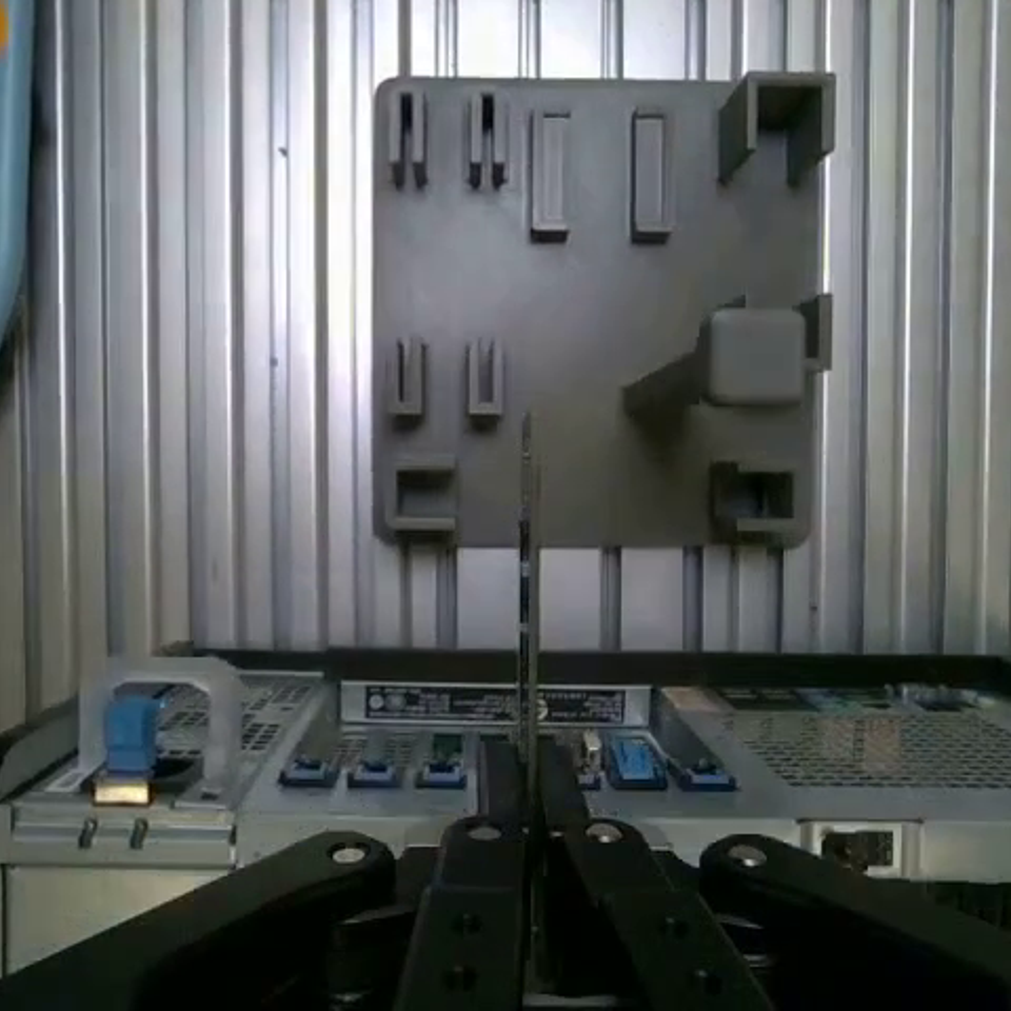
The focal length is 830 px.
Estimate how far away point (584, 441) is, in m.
0.390
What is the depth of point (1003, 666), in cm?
37.8
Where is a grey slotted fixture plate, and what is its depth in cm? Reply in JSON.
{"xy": [597, 247], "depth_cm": 38.4}
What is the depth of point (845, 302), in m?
0.395
